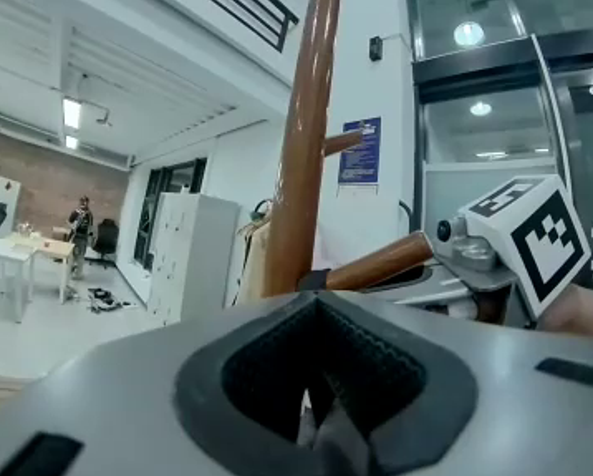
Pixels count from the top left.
Which of the spot at 274,272 and the spot at 434,2 is at the front, depth-wise? Reply in plain English. The spot at 274,272, by the look of it.
Which of the spot at 234,62 and the spot at 279,111 is at the front, depth-wise? Reply in plain English. The spot at 234,62, by the look of it.
Which of the spot at 153,166 and the spot at 229,130 is at the front, depth-wise? Reply in plain English. The spot at 229,130, by the look of it.
What's the depth to the spot at 272,140 (m)? Reply in plain English. Maybe 2.22 m.
How far from the spot at 234,62 is the spot at 274,272 (m)? Reply in plain English. I get 2.03 m.
